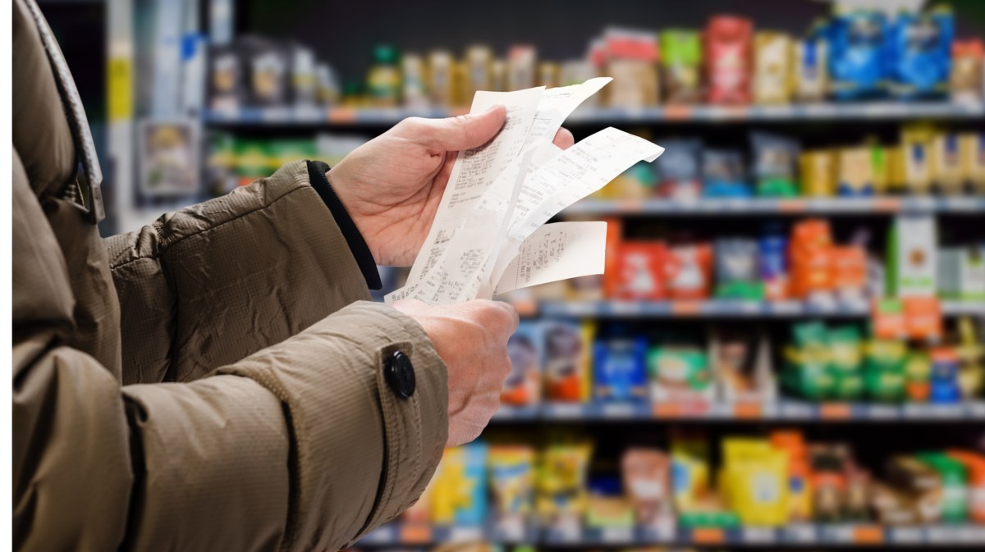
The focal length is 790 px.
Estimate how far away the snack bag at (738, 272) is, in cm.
273.6
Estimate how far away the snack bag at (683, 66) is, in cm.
272.9
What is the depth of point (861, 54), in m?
2.643
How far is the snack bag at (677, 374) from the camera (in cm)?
272.3
